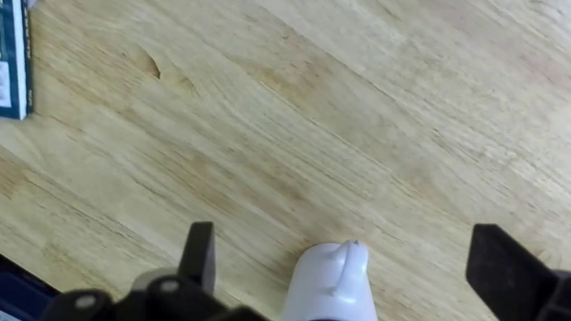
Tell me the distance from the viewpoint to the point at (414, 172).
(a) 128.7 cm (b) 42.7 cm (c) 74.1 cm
b
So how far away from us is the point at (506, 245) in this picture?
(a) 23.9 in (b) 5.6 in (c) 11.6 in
b
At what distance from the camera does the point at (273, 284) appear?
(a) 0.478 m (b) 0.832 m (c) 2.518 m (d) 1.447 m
a
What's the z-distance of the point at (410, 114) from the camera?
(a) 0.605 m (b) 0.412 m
b
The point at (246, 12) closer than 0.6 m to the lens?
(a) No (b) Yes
b
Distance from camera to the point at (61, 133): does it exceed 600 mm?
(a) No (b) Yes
a
